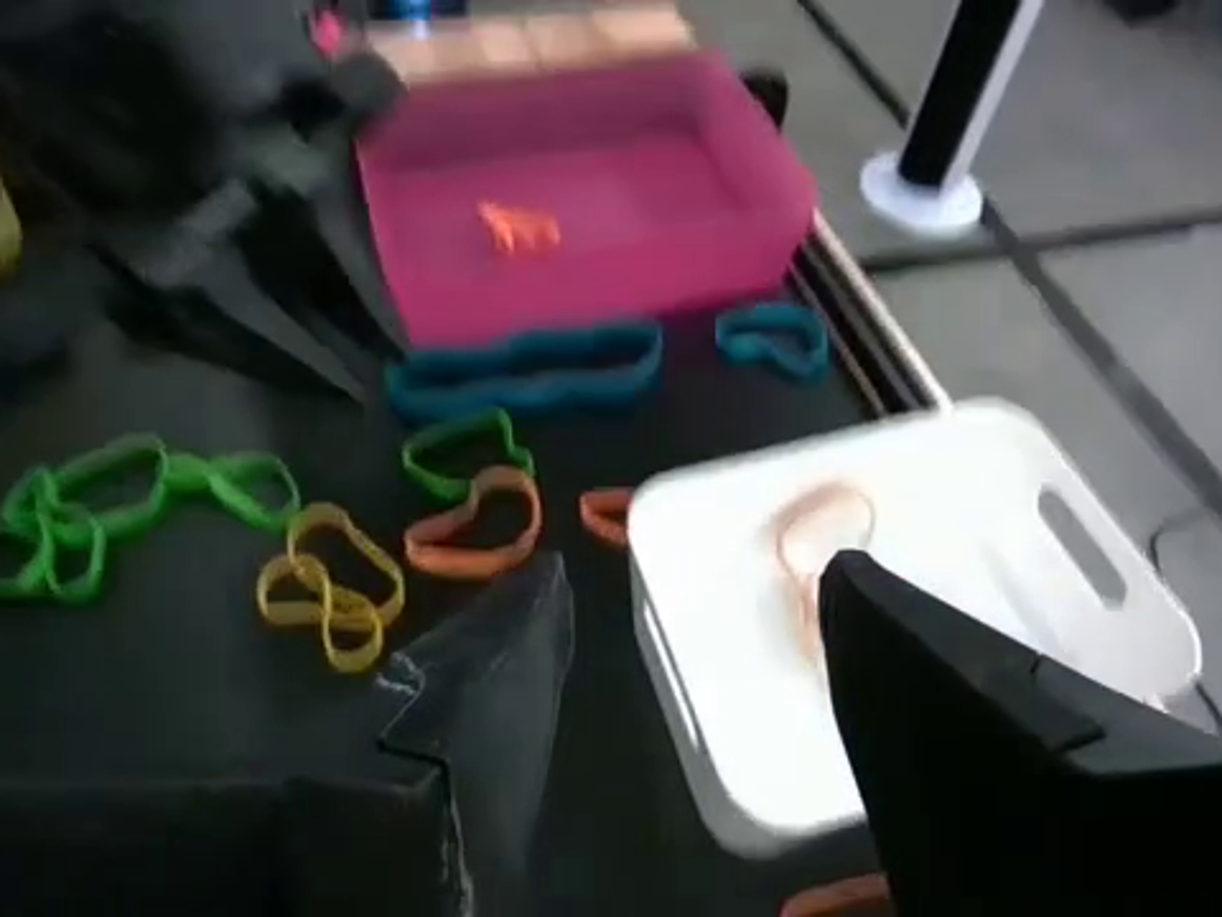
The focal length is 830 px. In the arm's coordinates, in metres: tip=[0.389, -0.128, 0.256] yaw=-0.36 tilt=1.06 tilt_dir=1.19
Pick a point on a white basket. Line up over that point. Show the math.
White basket: at (966, 510)
Where the gripper would land: below the picture
Gap right in the picture ≈ 0.157 m
Gap up in the picture ≈ 0.174 m
Picture right, in the arm's axes = (cos(yaw), sin(yaw)) = (cos(-0.36), sin(-0.36)) = (0.936, -0.352)
Picture up, in the arm's axes = (-sin(yaw), cos(yaw)) = (0.352, 0.936)
Move = gap right · picture right + gap up · picture up = 0.157 · (0.936, -0.352) + 0.174 · (0.352, 0.936) = (0.208, 0.108) m
New position = tip + move = (0.389, -0.128) + (0.208, 0.108) = (0.597, -0.020) m
Length of the move = √(0.208² + 0.108²) = 0.234 m
Lined up before the move (within 0.02 m)? 0.234 ≥ 0.02, so no
